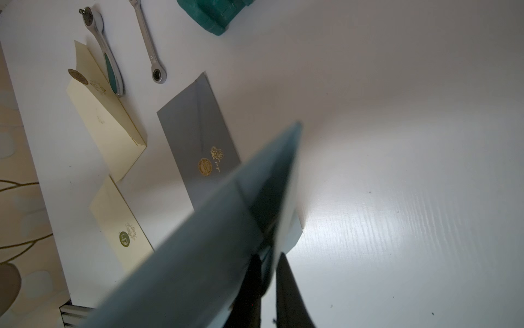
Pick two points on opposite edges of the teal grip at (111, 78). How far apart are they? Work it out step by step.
Real size: about 6.4 cm
Endpoints: (108, 57), (114, 92)
Apparent size = sqrt((114 - 108)^2 + (92 - 57)^2) = 36 px
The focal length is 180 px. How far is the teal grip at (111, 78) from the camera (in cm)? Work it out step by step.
Depth = focal length * real size / apparent size = 180 * 6.4 / 36 = 32.0 cm
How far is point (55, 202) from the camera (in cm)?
46.9
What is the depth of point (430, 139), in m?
0.178
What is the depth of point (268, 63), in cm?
22.7
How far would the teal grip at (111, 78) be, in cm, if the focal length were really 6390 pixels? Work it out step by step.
Depth = focal length * real size / apparent size = 6390 * 6.4 / 36 = 1136.0 cm
